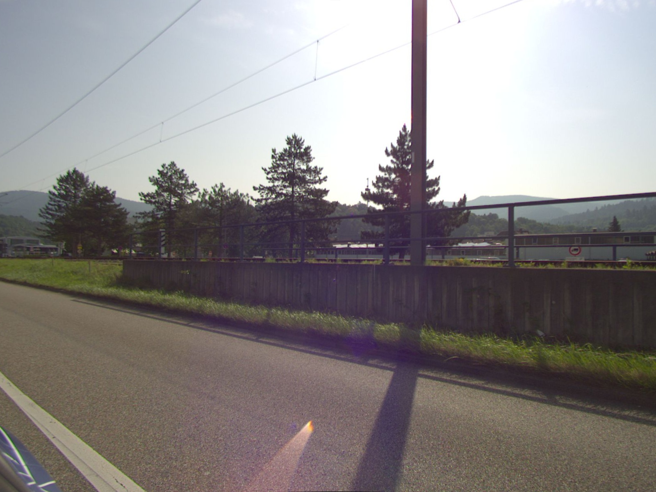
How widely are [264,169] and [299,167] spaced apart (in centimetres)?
312

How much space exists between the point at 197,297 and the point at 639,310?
1009 centimetres

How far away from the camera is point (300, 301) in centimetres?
924

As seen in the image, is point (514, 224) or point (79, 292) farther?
point (79, 292)

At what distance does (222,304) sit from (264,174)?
92.4ft

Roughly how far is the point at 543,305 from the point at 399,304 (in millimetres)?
2431

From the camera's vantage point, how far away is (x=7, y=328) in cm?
858

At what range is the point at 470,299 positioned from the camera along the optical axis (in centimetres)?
666

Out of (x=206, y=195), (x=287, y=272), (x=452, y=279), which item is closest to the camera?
(x=452, y=279)

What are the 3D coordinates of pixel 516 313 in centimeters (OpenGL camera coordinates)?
(289, -101, -618)

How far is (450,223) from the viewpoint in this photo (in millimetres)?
26995

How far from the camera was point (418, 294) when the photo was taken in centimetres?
731

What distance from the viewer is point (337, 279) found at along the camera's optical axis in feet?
28.0

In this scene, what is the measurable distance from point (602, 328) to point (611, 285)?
1.88 ft

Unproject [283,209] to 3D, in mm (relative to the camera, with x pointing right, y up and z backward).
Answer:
(-3764, 3061, -35071)

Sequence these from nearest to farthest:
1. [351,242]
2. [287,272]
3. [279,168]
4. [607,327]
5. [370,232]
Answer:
[607,327], [351,242], [287,272], [370,232], [279,168]

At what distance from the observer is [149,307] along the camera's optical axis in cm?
1079

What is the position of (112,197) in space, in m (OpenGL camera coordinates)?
(-35.17, 7.80, -67.87)

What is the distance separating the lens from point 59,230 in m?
65.8

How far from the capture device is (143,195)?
5133cm

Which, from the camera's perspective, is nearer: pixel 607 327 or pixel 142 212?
pixel 607 327

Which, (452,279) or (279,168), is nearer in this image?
(452,279)

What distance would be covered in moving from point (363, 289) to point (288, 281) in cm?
216
